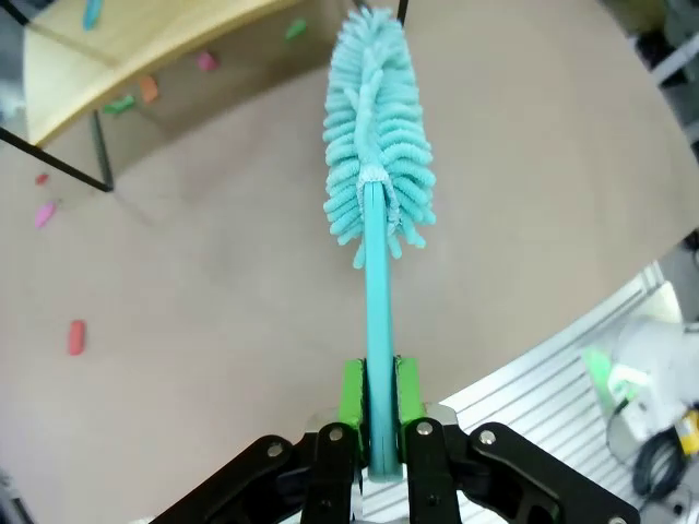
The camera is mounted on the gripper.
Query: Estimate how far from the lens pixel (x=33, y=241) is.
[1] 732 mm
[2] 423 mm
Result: [2]
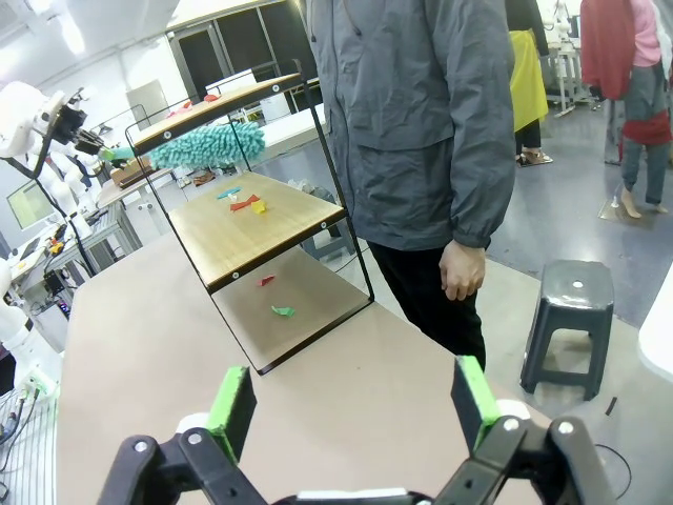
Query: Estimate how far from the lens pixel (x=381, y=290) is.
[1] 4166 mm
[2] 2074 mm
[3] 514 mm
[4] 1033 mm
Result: [2]
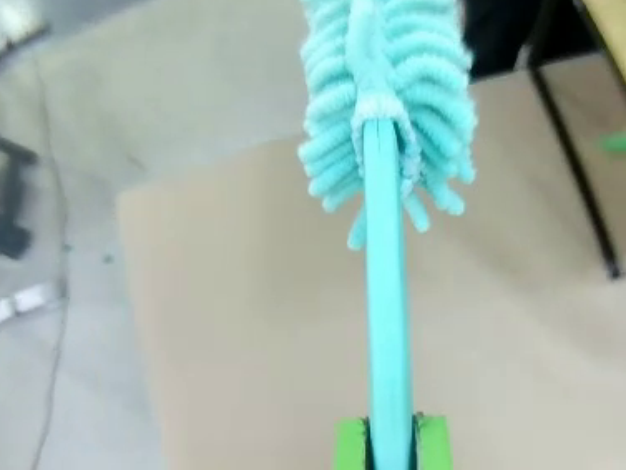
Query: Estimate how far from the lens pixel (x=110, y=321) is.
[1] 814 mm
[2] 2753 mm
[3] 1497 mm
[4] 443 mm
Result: [3]
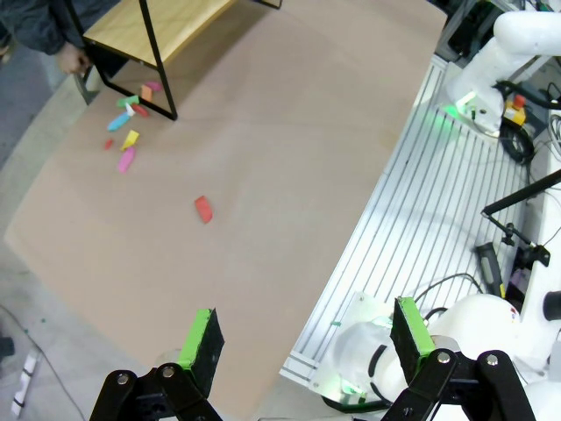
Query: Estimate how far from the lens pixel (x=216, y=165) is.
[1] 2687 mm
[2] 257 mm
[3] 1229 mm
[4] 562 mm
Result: [4]
